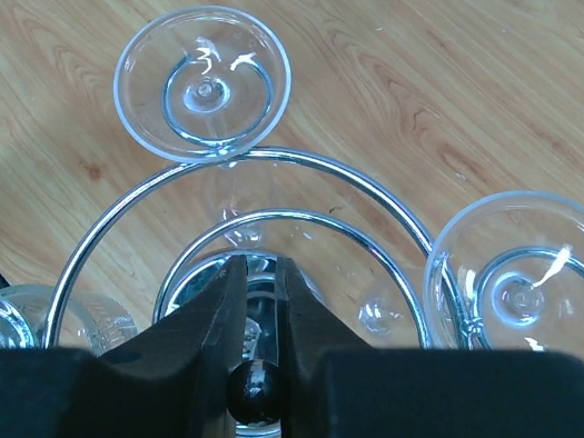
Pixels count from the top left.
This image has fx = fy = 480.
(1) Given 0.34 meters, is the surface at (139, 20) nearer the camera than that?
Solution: no
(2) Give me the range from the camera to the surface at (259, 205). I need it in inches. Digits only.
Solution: 16.8
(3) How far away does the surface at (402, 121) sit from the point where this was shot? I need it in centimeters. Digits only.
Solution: 44.8
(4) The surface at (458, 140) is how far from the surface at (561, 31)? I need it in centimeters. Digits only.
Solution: 16.5
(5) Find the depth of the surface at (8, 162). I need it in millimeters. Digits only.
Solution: 420
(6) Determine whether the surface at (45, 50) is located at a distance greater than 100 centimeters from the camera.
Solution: no
